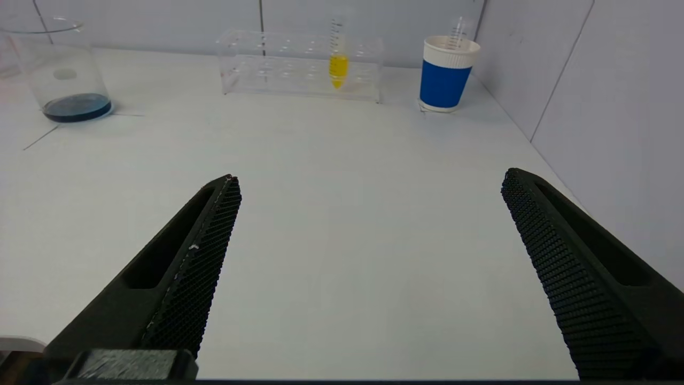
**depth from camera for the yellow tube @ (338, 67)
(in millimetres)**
Around 502 millimetres.

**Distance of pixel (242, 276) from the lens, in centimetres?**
The depth is 26.1 centimetres.

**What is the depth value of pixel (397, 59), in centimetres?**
Approximately 67.2 centimetres.

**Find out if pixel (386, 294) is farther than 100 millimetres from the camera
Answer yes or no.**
yes

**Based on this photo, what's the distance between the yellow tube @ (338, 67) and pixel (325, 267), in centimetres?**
Close to 33.4 centimetres.

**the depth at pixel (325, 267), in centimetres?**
27.2 centimetres from the camera.

